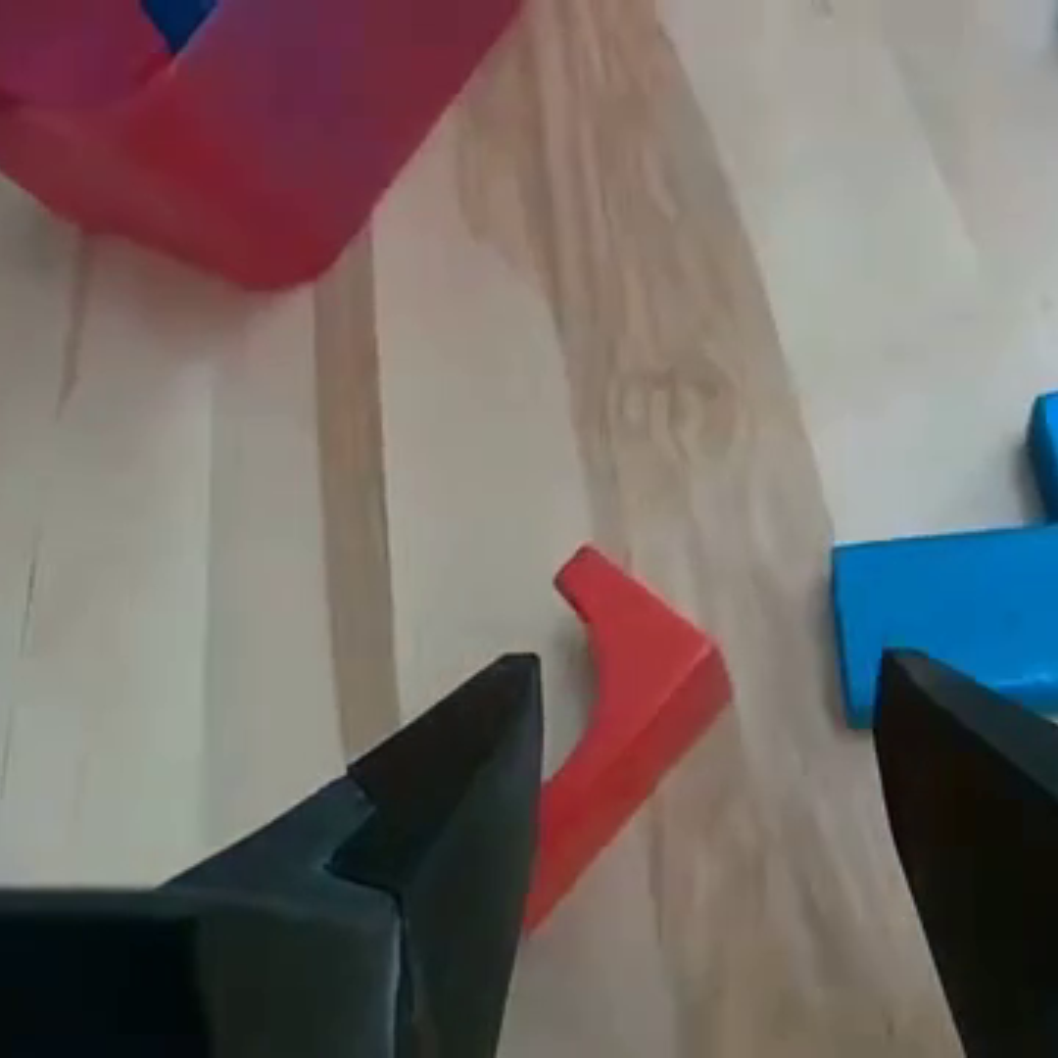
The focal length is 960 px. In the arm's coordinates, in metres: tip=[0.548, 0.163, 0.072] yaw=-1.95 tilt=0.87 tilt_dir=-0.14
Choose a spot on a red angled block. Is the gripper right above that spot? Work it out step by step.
Red angled block: pixel (662, 677)
Where the gripper would land: (773, 807)
Gap right in the image ~ -0.012 m
Gap up in the image ~ 0.015 m
Image right, in the arm's axes = (cos(yaw), sin(yaw)) = (cos(-1.95), sin(-1.95)) = (-0.370, -0.929)
Image up, in the arm's axes = (-sin(yaw), cos(yaw)) = (0.929, -0.370)
Move = gap right * image right + gap up * image up = -0.012 * (-0.370, -0.929) + 0.015 * (0.929, -0.370) = (0.018, 0.006) m
Target = tip + move = (0.548, 0.163) + (0.018, 0.006) = (0.566, 0.169) m
Distance to move = sqrt(0.018**2 + 0.006**2) = 0.019 m
Lined up (within 0.02 m)? 0.019 < 0.02, so yes
